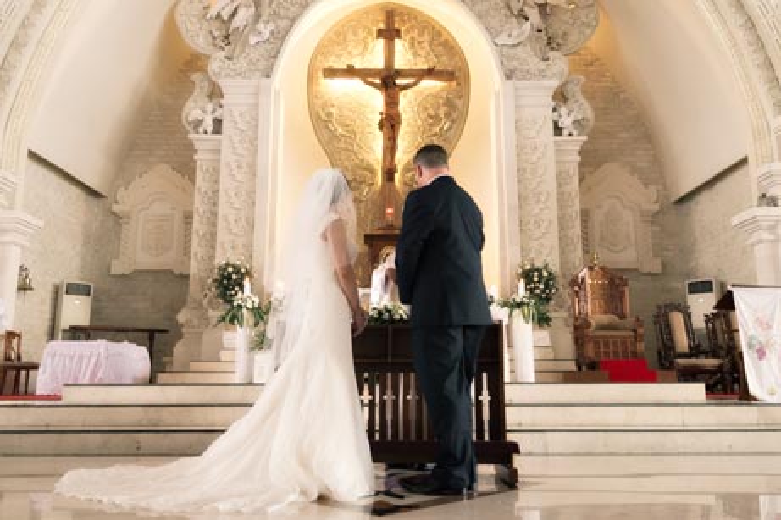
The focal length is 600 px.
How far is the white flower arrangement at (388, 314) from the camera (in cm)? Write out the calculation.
Opposite edges: (368, 315), (409, 311)
Real size ~ 26.1 cm
Apparent size = sqrt((409 - 368)**2 + (315 - 311)**2) = 41 px
Depth = focal length * real size / apparent size = 600 * 26.1 / 41 = 382.0 cm
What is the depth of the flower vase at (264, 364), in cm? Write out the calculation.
Opposite edges: (264, 349), (262, 383)
Real size ~ 37.6 cm
Apparent size = sqrt((264 - 262)**2 + (383 - 349)**2) = 34 px
Depth = focal length * real size / apparent size = 600 * 37.6 / 34 = 663.5 cm
